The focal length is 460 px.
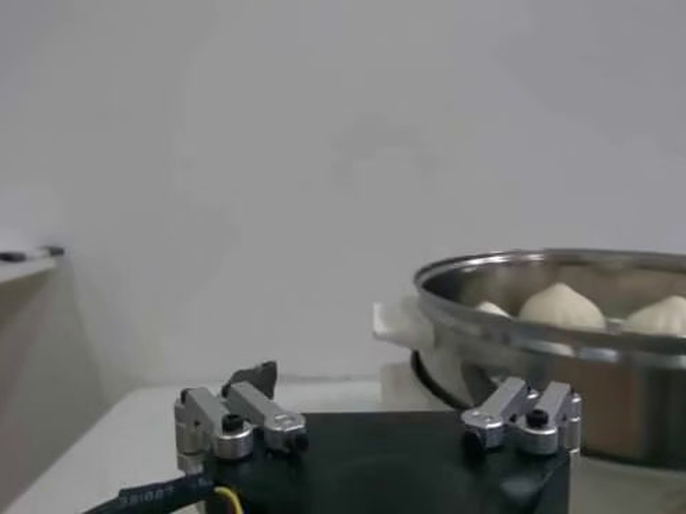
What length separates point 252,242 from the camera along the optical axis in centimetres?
67.3

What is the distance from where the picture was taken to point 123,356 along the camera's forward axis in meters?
0.701

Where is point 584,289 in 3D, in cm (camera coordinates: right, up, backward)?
(24.4, -3.3, -45.9)

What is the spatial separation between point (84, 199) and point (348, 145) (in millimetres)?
390

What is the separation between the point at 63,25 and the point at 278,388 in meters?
0.592

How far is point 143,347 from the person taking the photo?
69.8 centimetres

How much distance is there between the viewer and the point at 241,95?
0.642m

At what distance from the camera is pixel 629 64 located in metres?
0.626

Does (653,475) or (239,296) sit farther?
(239,296)

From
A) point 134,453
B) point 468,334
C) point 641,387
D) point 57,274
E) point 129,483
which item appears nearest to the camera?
point 641,387

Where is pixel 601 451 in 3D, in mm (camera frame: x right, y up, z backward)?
(141, -106, -246)

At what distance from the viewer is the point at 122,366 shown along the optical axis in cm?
70.4

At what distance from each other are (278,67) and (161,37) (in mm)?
167

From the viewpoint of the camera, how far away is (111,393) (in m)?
0.710

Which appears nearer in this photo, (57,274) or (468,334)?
(468,334)

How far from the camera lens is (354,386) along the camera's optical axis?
0.681 meters

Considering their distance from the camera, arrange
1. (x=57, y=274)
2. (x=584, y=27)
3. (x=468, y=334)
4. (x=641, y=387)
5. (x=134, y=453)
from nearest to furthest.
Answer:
(x=641, y=387) < (x=468, y=334) < (x=134, y=453) < (x=584, y=27) < (x=57, y=274)

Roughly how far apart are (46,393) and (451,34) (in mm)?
804

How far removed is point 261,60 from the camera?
635mm

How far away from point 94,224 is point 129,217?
0.053 m

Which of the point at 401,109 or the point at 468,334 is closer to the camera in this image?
the point at 468,334

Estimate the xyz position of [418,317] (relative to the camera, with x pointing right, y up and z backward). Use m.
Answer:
(0.057, -0.046, -0.348)

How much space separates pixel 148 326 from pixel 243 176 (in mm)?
269
